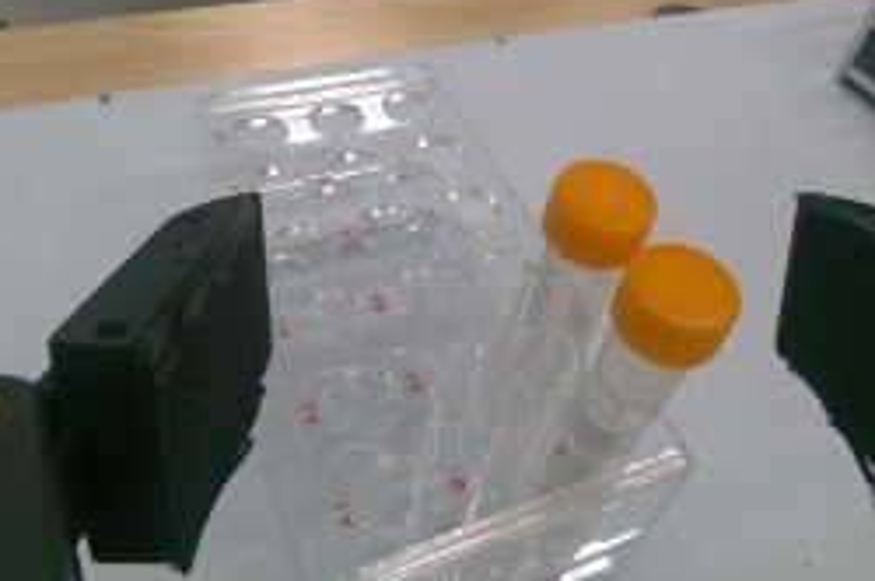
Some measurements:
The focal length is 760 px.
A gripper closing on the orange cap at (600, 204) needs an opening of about 2.0 cm.
